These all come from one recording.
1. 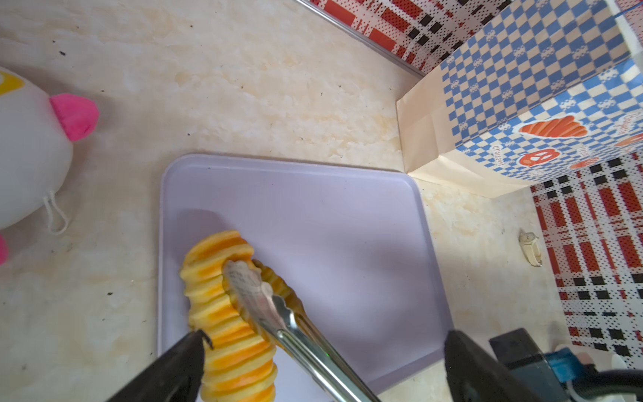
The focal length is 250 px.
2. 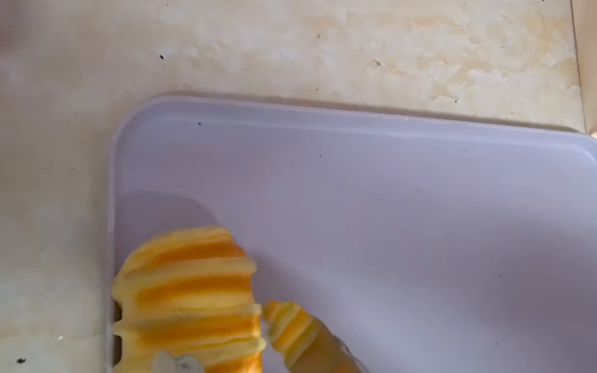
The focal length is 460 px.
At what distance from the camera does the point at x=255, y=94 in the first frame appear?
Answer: 34.6cm
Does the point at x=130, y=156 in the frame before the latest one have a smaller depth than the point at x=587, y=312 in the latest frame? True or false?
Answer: True
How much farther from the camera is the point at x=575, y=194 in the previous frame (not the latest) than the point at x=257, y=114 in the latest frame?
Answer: 37.8cm
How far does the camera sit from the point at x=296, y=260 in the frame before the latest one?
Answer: 30.1cm
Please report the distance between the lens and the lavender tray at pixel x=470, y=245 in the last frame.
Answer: 30.8cm
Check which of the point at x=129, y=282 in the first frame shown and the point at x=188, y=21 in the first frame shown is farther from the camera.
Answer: The point at x=188, y=21 in the first frame shown
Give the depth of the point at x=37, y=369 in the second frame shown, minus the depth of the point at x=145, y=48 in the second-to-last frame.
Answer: -6.8cm
